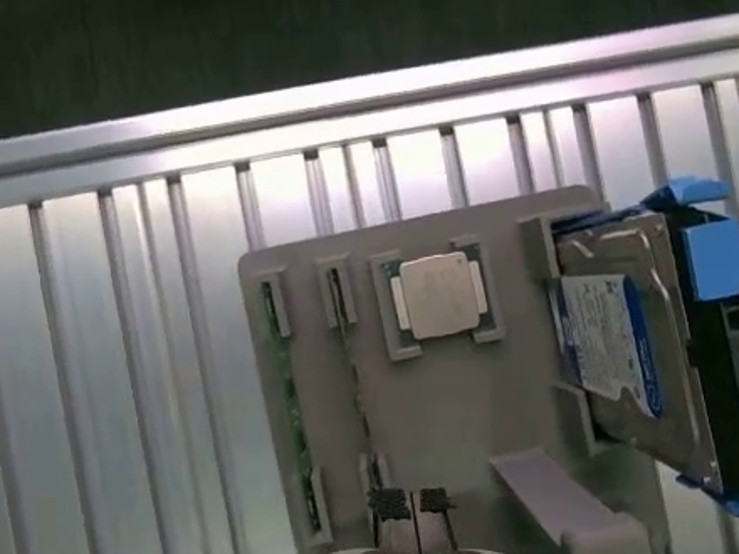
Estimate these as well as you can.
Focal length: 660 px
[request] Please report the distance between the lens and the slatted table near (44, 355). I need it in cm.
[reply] 37.3 centimeters.
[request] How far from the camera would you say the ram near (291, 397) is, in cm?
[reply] 36.0 centimeters.
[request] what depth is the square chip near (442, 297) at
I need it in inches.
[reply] 14.2 inches.
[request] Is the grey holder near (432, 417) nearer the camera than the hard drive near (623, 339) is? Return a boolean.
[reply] False
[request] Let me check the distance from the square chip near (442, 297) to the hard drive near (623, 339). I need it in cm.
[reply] 10.6 centimeters.
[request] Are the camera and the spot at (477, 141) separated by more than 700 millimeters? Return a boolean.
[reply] False
